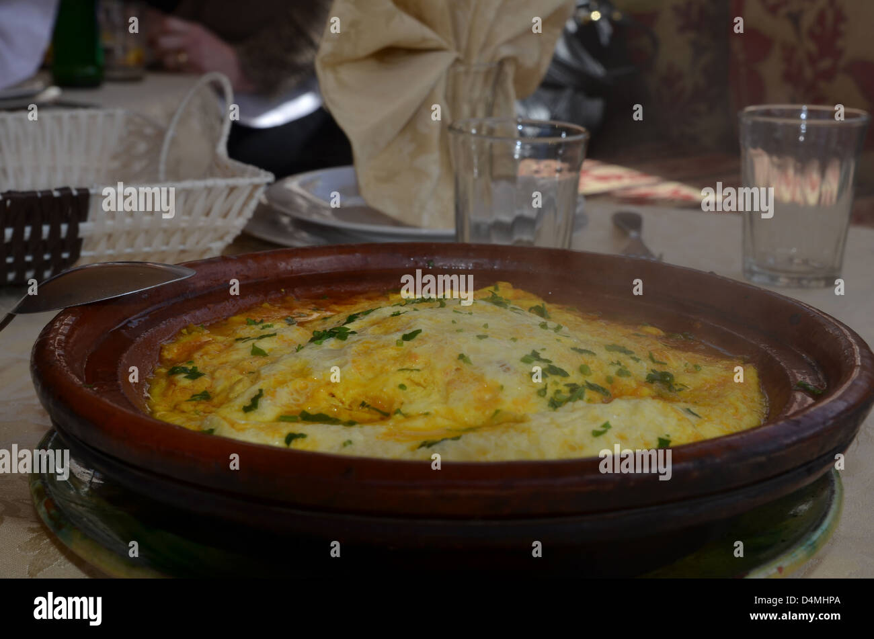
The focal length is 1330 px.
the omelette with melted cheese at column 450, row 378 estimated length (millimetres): 217
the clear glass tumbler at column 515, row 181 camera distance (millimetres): 647
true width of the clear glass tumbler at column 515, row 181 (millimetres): 71
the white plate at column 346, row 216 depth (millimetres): 745
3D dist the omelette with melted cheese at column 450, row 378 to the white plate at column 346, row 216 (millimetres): 295
